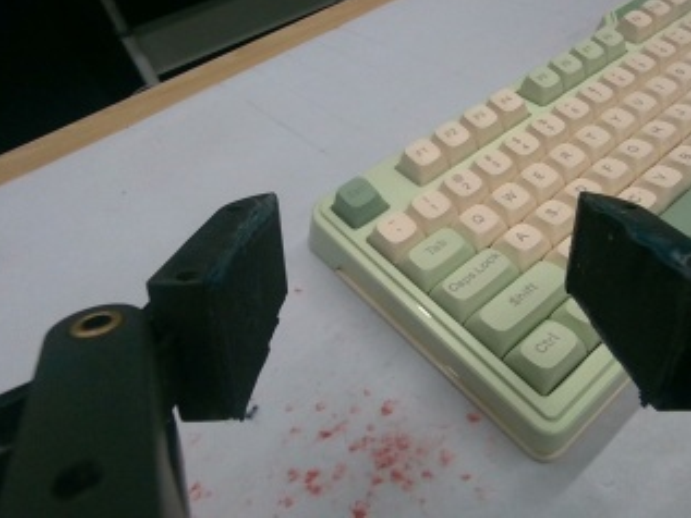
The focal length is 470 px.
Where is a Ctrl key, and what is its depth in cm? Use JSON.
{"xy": [543, 347], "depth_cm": 15.4}
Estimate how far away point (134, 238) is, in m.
0.263
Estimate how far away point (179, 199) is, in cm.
28.3
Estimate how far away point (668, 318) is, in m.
0.078
